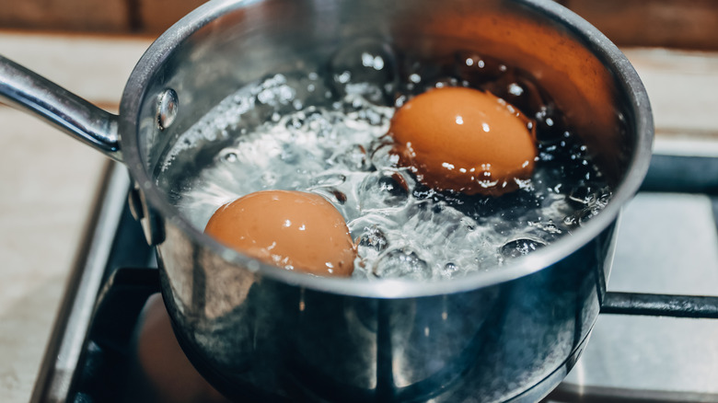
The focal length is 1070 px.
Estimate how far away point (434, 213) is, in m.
0.428
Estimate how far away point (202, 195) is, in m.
0.436
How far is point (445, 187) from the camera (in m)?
0.439
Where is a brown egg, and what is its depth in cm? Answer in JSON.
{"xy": [287, 231], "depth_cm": 38.4}
